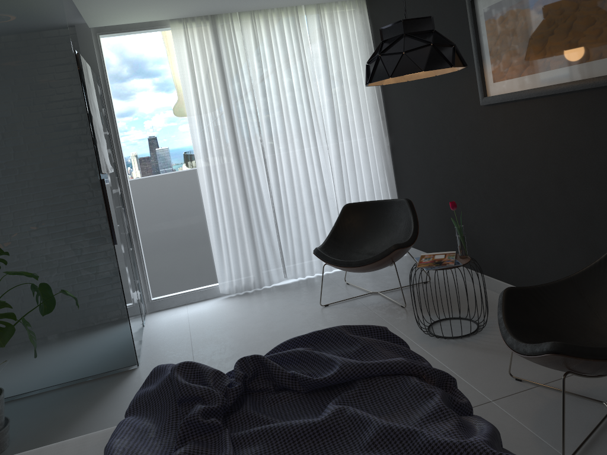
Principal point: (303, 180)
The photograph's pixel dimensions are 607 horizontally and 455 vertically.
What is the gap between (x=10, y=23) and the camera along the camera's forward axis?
126 inches

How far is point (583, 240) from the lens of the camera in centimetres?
284

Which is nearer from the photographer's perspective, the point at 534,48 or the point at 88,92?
the point at 534,48

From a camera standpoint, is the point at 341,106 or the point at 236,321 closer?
the point at 236,321

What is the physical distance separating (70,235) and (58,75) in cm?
101

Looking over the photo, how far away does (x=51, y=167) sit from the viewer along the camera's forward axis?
3287mm

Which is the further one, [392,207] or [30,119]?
[392,207]

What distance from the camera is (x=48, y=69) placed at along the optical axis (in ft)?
10.7

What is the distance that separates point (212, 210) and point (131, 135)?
3.14ft

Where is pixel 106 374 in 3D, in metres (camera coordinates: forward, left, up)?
(3.43, 1.29, -1.27)

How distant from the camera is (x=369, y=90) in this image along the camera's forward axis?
195 inches

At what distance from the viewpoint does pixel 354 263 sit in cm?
378

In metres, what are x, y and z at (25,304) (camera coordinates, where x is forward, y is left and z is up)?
(3.29, 1.74, -0.78)

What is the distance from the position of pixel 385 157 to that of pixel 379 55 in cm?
220

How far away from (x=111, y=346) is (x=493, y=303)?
2560 millimetres

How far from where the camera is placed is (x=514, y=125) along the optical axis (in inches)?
127

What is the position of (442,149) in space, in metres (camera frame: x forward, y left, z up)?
(4.12, -1.09, 0.25)

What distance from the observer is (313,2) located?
4657mm

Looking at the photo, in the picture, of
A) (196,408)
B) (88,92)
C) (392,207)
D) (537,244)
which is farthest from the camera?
(392,207)

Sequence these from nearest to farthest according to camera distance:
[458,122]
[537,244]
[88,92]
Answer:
[537,244] → [88,92] → [458,122]

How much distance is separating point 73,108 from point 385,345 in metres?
2.52

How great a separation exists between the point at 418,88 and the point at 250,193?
1735 mm

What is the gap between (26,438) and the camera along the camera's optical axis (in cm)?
277
